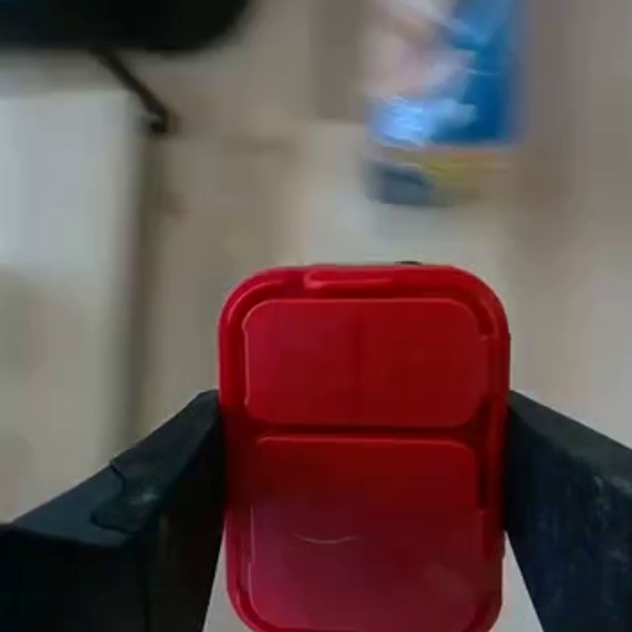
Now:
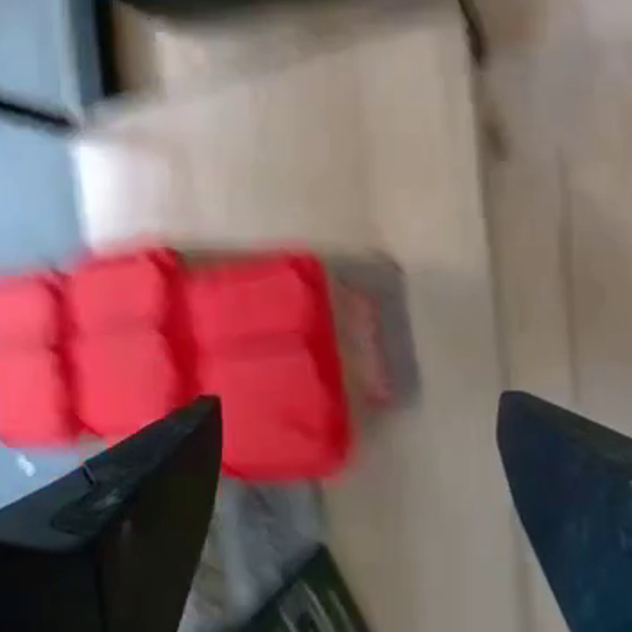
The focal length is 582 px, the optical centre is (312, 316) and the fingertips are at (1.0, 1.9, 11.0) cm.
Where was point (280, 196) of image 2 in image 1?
out of view
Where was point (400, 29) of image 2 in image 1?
[84, 90]
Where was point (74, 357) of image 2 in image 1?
out of view
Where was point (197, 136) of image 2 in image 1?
out of view
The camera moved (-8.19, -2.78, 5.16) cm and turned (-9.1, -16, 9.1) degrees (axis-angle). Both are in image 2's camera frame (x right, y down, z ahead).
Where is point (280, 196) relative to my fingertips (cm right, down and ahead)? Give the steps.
Same point in image 1: out of view, so can't triangulate
Depth ~ 25.1 cm
Right of the camera = (x - centre x) * depth / focal length = (280 - 312) * 25.1 / 582 = -1.4 cm
Down from the camera = (y - centre y) * depth / focal length = (196 - 316) * 25.1 / 582 = -5.2 cm
From the fingertips = (right, down, depth) - fingertips = (-1.4, -5.2, 25.1) - (1.0, 1.9, 11.0) = (-2.4, -7.1, 14.1) cm
Would the fingertips close on that exact spot? no
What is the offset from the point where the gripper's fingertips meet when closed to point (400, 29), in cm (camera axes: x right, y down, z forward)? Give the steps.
Same point in image 1: (84, 90)
Lens distortion: small
With the camera's turn undone = (84, 90) rotated by (9.1, 16, -9.1) degrees = (208, 25)
Parallax in x = 208 - 400 = -192 px
Pixels from centre = 208 - 312 = -104 px
Depth = (focal length * move right - pixels from centre * move ahead) / parallax = (582 * (-8.19) - (-104) * 5.16) / (-192) = (-4766.58 - (-536.64)) / (-192) = -4229.94 / (-192) = 22.0 cm
Right of the camera = (x - centre x) * depth / focal length = (400 - 312) * 22.0 / 582 = 3.3 cm
Down from the camera = (y - centre y) * depth / focal length = (29 - 316) * 22.0 / 582 = -10.8 cm
From the fingertips = (right, down, depth) - fingertips = (3.3, -10.8, 22.0) - (1.0, 1.9, 11.0) = (2.3, -12.7, 11.0) cm
Would the fingertips close on that exact spot? no
